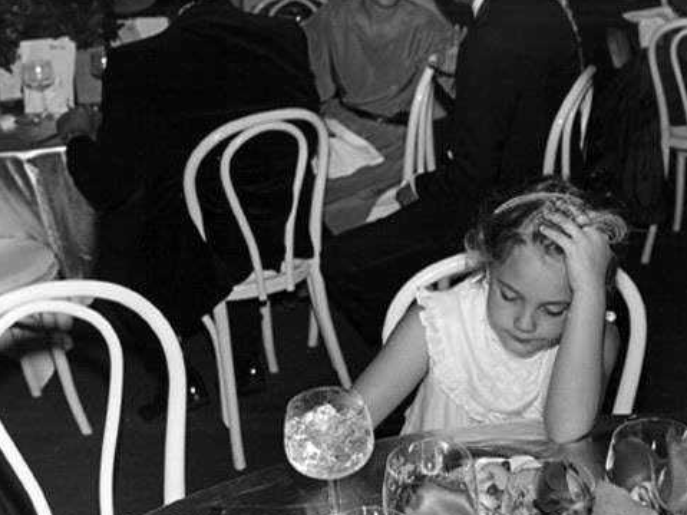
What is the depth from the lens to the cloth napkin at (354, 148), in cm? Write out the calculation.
Edge pixels: (334, 118), (334, 179)
Actual size parallel to the image plane ≈ 18.9 cm
Apparent size = 179 − 118 = 61 px
Focal length ≈ 1180 px
Distance from the camera = focal length × actual size ÷ apparent size = 1180 × 18.9 ÷ 61 = 365.6 cm
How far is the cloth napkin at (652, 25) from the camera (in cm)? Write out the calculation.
Edge pixels: (637, 36), (676, 15)
Actual size parallel to the image plane ≈ 18.2 cm
Apparent size = √((676 − 637)² + (36 − 15)²) = 44 px
Distance from the camera = focal length × actual size ÷ apparent size = 1180 × 18.2 ÷ 44 = 488.1 cm
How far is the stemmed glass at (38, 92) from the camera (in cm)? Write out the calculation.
Edge pixels: (35, 58), (41, 118)
Actual size parallel to the image plane ≈ 17.3 cm
Apparent size = √((41 − 35)² + (118 − 58)²) = 60 px
Distance from the camera = focal length × actual size ÷ apparent size = 1180 × 17.3 ÷ 60 = 340.2 cm
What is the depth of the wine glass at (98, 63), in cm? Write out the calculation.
Edge pixels: (97, 46), (99, 80)
Actual size parallel to the image plane ≈ 10.3 cm
Apparent size = √((99 − 97)² + (80 − 46)²) = 34 px
Distance from the camera = focal length × actual size ÷ apparent size = 1180 × 10.3 ÷ 34 = 357.5 cm
